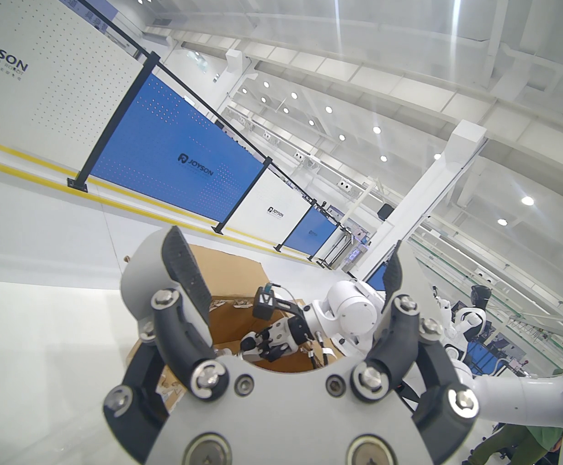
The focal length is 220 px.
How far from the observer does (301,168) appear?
359.60 inches

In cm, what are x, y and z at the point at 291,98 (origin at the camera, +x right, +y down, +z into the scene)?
(41.7, -580.5, 931.7)

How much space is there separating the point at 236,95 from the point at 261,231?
932.1 centimetres

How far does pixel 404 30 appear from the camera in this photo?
532.7cm

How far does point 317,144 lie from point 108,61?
28.953ft

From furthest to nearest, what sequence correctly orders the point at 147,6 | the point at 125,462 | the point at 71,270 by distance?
the point at 147,6
the point at 71,270
the point at 125,462

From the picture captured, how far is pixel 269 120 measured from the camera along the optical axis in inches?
380.00

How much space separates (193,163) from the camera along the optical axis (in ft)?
7.123

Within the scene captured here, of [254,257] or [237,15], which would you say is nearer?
[254,257]

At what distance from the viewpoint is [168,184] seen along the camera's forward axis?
215.0cm

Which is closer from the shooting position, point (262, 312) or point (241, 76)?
point (262, 312)

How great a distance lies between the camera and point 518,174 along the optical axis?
5.655 metres

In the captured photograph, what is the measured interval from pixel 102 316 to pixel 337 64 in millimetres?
9915

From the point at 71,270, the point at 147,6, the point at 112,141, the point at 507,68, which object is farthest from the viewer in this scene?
the point at 147,6

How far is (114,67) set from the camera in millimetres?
1446

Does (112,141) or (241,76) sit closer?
(112,141)

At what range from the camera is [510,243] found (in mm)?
6946

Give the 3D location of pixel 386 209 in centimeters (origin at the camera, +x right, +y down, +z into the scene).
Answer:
(353.1, -78.3, 720.5)

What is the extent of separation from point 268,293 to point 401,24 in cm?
805.6

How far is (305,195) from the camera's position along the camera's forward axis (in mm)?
3557

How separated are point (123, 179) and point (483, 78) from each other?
28.006 feet

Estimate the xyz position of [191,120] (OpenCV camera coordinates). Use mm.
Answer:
(-802, -998, 1930)

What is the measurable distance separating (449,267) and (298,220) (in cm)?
757.9
